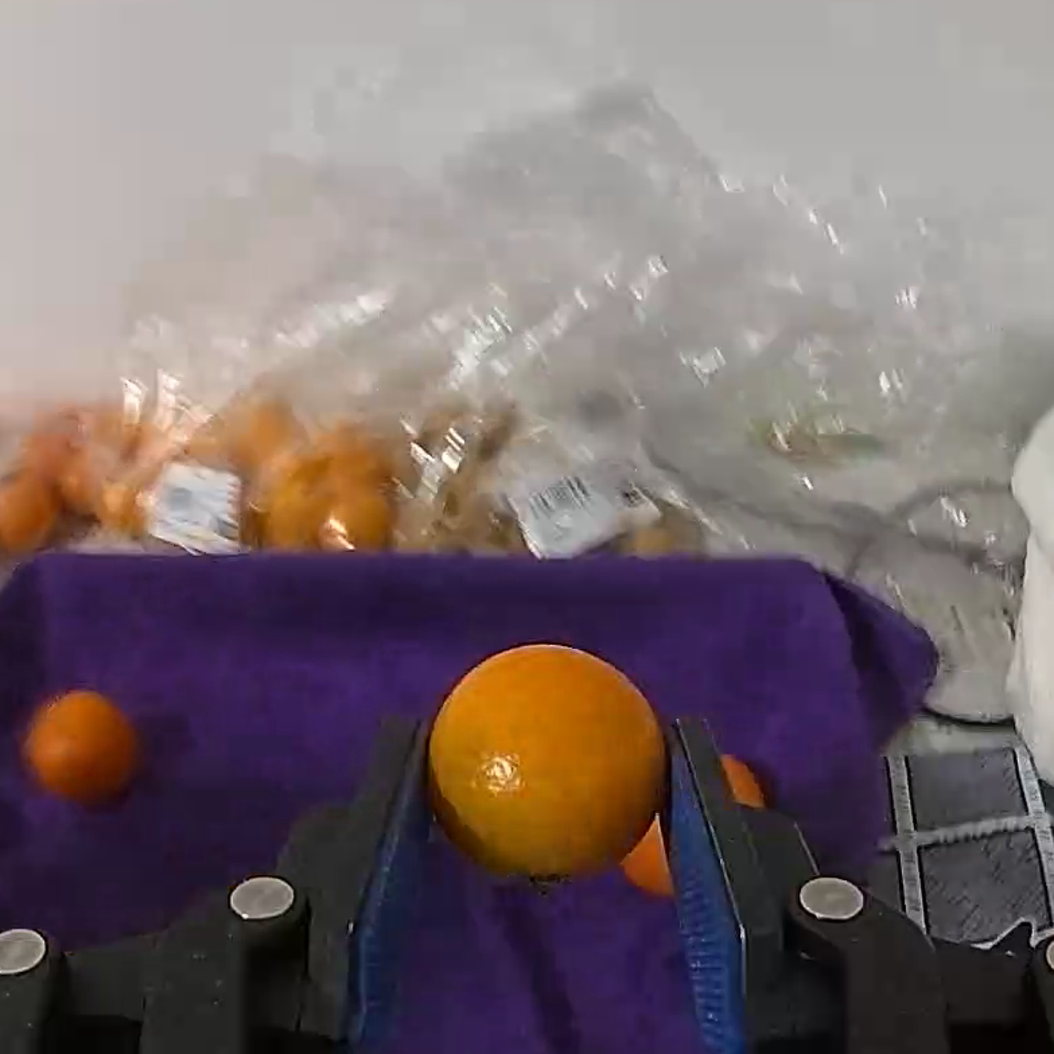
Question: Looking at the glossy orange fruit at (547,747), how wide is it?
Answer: 3.2 cm

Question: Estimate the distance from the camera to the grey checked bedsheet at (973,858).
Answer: 20.7 cm

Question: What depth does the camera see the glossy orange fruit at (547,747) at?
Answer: 10.6 cm

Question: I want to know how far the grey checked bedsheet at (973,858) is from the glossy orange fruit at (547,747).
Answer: 17.5 cm

